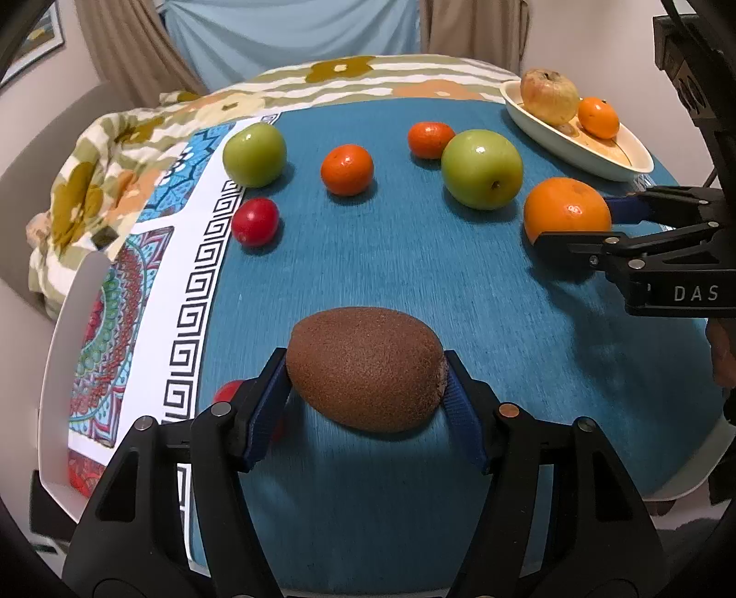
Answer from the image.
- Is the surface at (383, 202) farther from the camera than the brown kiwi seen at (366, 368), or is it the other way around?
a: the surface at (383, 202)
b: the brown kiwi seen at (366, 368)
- a
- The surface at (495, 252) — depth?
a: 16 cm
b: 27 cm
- a
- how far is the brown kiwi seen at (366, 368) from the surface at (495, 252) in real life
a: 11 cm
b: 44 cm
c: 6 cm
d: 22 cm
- a
